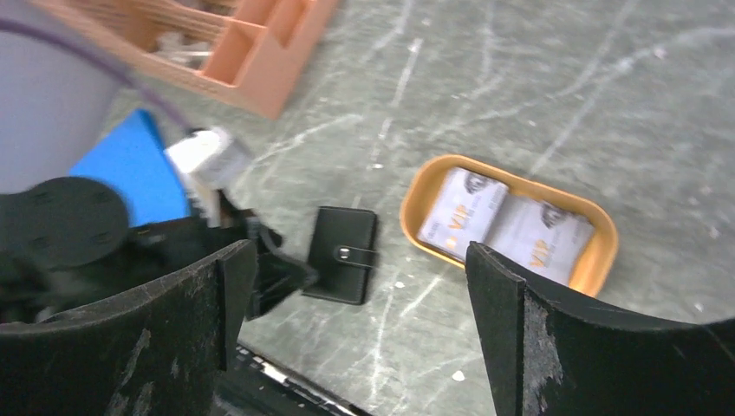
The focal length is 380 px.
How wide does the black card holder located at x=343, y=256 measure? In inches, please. 3.1
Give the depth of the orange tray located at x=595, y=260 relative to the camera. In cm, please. 34.2
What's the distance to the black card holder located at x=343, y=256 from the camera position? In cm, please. 41.2
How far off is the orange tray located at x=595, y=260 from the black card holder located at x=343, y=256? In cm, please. 24.7
